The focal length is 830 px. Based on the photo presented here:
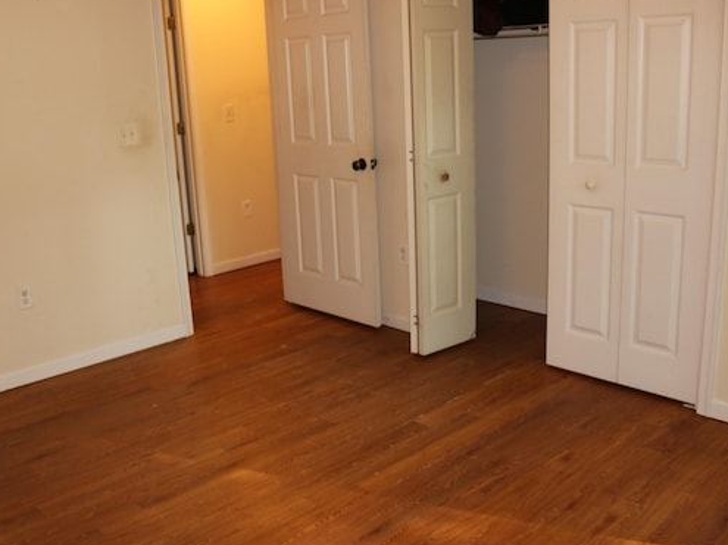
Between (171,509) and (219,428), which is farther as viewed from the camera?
(219,428)

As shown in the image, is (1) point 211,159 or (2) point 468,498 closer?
(2) point 468,498

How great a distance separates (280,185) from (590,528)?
311cm

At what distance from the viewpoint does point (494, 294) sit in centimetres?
529

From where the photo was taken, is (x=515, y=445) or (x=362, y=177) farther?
(x=362, y=177)

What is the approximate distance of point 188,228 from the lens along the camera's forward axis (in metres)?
6.28

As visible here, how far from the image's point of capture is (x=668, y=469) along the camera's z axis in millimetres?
3198

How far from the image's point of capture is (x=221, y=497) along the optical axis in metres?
3.12

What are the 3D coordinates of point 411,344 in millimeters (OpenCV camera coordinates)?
(254, 390, 4493)

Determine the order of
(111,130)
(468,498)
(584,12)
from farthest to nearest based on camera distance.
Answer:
1. (111,130)
2. (584,12)
3. (468,498)

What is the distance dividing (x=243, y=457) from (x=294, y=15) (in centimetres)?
269

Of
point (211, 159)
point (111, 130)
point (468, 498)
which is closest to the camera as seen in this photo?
point (468, 498)

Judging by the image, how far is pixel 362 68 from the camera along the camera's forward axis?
15.0ft

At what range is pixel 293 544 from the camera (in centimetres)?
280

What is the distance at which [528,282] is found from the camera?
5.09 m

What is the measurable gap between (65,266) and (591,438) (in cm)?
279

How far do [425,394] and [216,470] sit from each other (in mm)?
1116

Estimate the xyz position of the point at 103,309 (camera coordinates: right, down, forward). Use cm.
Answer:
(-145, 20, 455)

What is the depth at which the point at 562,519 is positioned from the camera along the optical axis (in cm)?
289

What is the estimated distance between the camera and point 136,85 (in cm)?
448

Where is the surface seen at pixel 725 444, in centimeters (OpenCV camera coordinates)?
(145, 69, 337)

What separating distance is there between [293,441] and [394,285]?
155 cm

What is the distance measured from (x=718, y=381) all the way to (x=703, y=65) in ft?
4.32
